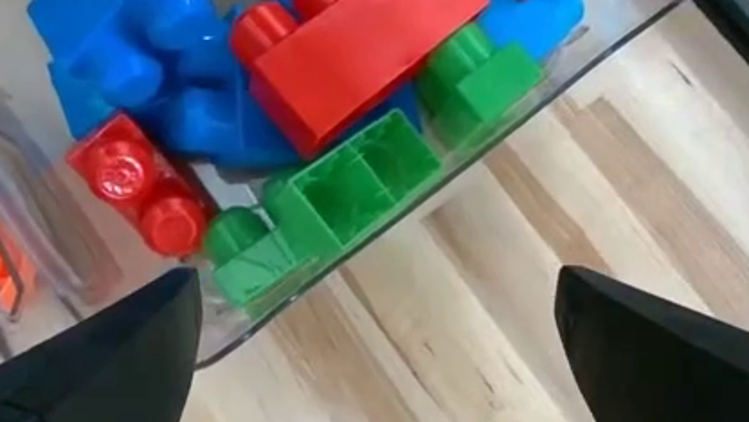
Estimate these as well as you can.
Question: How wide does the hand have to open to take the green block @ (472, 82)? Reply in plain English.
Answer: I'd put it at 0.043 metres.

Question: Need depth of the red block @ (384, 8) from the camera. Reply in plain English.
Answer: About 0.228 metres from the camera.

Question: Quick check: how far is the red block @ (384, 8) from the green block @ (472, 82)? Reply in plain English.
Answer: Somewhere around 0.045 metres.

